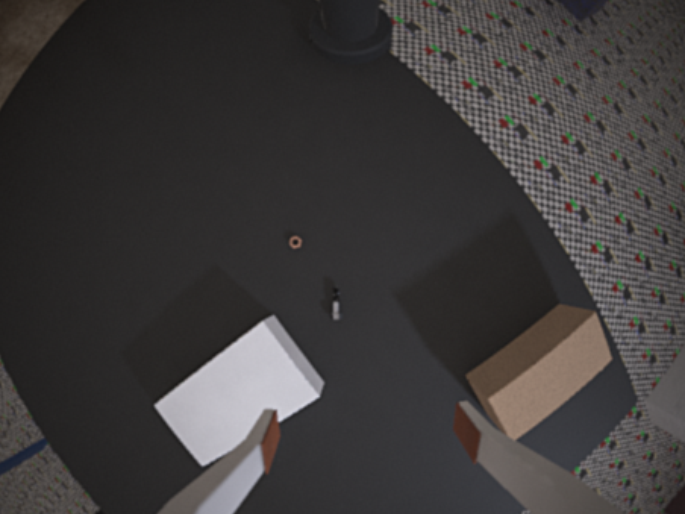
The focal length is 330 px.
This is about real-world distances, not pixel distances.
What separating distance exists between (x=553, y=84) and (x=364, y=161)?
1261 mm

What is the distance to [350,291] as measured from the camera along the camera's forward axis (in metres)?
0.302

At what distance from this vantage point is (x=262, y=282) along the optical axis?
0.307 metres

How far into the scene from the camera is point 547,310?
11.45 inches

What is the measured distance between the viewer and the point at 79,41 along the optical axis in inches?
13.38

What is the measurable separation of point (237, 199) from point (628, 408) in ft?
1.766

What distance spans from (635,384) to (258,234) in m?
1.608

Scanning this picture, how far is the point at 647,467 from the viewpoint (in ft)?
2.986

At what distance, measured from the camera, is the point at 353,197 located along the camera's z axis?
1.001 feet

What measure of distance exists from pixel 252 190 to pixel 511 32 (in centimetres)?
139.5

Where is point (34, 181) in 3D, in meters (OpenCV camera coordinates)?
(-0.463, -0.136, 0.333)

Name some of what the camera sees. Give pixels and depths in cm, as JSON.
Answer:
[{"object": "bolt", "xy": [335, 305], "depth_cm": 29.5}, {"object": "box", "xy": [540, 369], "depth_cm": 22.8}]

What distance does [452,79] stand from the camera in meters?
1.036

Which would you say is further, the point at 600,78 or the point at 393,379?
the point at 600,78

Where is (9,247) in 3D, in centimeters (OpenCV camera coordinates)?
(-53.2, -3.9, 33.3)

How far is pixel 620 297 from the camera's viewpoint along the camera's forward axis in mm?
971

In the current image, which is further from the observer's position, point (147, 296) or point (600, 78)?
point (600, 78)

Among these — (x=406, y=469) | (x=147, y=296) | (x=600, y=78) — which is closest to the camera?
(x=406, y=469)
